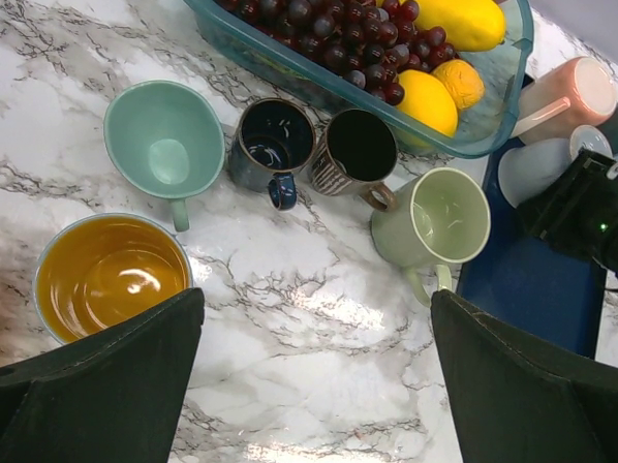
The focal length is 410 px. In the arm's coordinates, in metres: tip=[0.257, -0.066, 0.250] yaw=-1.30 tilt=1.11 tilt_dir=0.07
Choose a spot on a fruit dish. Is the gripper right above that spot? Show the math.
Fruit dish: at (514, 67)
Spot straight below the gripper: (228, 317)
Gap right in the picture ≈ 0.287 m
Gap up in the picture ≈ 0.273 m
Picture right, in the arm's axes = (cos(yaw), sin(yaw)) = (cos(-1.30), sin(-1.30)) = (0.267, -0.964)
Picture up, in the arm's axes = (-sin(yaw), cos(yaw)) = (0.964, 0.267)
Move = gap right × picture right + gap up × picture up = 0.287 × (0.267, -0.964) + 0.273 × (0.964, 0.267) = (0.340, -0.204) m
New position = tip + move = (0.257, -0.066) + (0.340, -0.204) = (0.597, -0.270) m
Distance to move = √(0.340² + (-0.204)²) = 0.397 m
Lined up (within 0.02 m)? 0.397 ≥ 0.02, so no
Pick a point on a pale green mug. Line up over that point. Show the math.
Pale green mug: at (435, 218)
Spot straight below the gripper: (228, 317)
Gap right in the picture ≈ 0.211 m
Gap up in the picture ≈ 0.106 m
Picture right, in the arm's axes = (cos(yaw), sin(yaw)) = (cos(-1.30), sin(-1.30)) = (0.267, -0.964)
Picture up, in the arm's axes = (-sin(yaw), cos(yaw)) = (0.964, 0.267)
Move = gap right × picture right + gap up × picture up = 0.211 × (0.267, -0.964) + 0.106 × (0.964, 0.267) = (0.159, -0.175) m
New position = tip + move = (0.257, -0.066) + (0.159, -0.175) = (0.416, -0.241) m
Distance to move = √(0.159² + (-0.175)²) = 0.236 m
Already lined up (within 0.02 m)? 0.236 ≥ 0.02, so no
